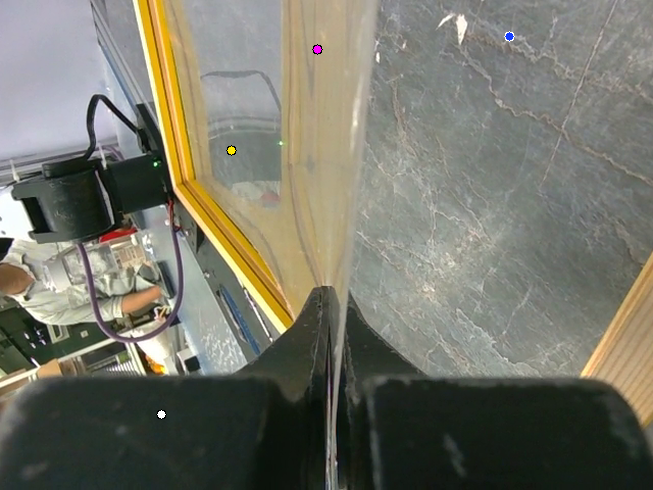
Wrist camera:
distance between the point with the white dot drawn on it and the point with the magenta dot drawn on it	0.20 meters
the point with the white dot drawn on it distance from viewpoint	0.03 meters
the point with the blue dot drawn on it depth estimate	0.12 meters
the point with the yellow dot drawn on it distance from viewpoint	0.35 meters
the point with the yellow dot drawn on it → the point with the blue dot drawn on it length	0.26 meters
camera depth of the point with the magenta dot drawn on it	0.21 meters
